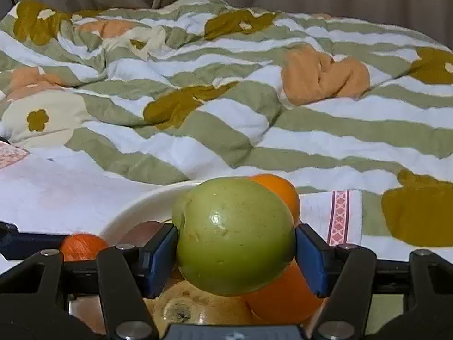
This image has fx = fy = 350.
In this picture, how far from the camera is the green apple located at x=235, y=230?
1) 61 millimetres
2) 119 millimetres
2) 119 millimetres
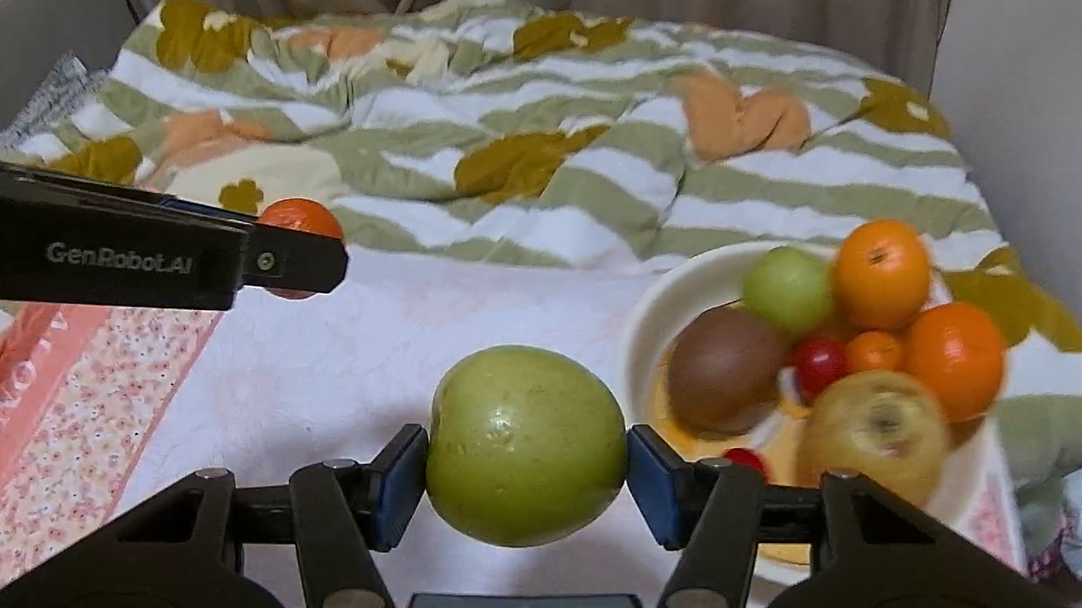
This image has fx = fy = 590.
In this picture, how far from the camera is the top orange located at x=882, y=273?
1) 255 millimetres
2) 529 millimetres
1) 255 millimetres
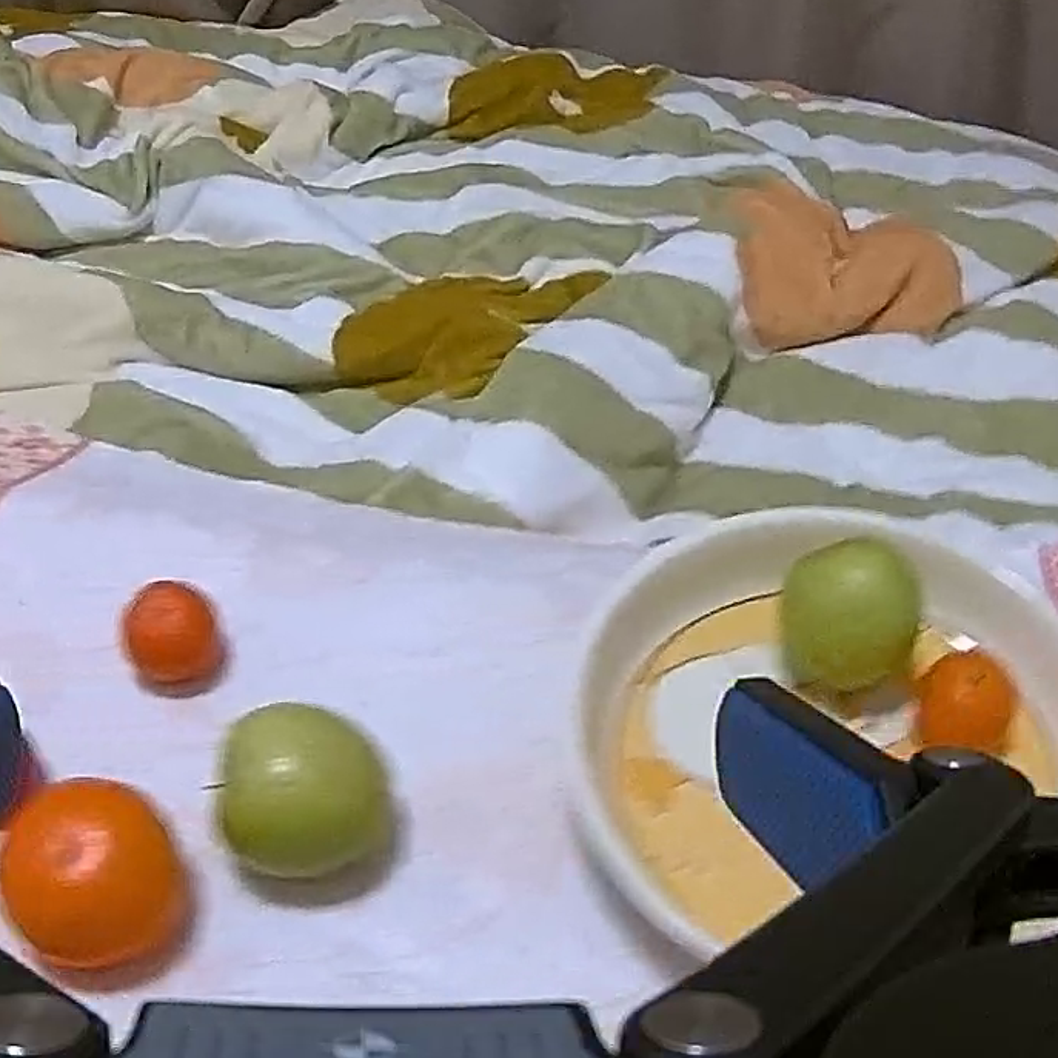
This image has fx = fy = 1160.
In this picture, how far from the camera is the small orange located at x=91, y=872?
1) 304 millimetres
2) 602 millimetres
1) 304 millimetres
